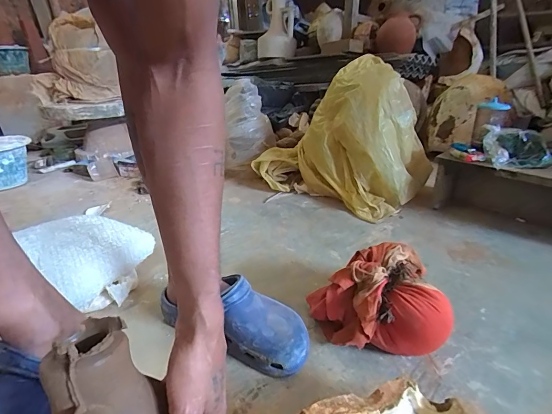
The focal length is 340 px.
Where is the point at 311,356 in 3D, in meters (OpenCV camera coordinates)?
(0.055, 0.231, 0.525)

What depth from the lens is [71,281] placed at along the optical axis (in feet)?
1.964

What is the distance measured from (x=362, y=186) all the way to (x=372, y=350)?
564mm

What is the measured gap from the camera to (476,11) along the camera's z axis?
2015 mm

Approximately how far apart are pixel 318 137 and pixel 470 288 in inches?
23.95

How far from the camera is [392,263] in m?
0.547

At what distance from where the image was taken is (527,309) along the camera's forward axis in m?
0.610

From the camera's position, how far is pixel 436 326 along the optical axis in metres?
0.467

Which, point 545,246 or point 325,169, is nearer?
point 545,246

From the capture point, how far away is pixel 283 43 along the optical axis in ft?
7.361

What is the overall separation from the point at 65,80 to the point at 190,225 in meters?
1.400

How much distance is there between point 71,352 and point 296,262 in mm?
556

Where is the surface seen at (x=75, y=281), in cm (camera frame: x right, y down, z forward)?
(-35.5, 13.2, 60.0)

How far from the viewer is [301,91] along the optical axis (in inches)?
74.18

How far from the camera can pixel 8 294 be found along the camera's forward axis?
0.397 meters

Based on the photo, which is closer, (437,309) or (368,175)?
(437,309)

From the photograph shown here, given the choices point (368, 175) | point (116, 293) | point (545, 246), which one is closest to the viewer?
point (116, 293)

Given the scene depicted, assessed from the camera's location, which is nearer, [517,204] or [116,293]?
[116,293]

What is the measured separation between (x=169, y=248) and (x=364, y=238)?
0.625m

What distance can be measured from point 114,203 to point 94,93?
22.95 inches

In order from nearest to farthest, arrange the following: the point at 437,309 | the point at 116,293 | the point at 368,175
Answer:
the point at 437,309 < the point at 116,293 < the point at 368,175

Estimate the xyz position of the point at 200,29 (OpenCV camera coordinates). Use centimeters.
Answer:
(-6.1, -14.2, 27.1)

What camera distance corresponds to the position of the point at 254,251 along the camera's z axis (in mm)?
879
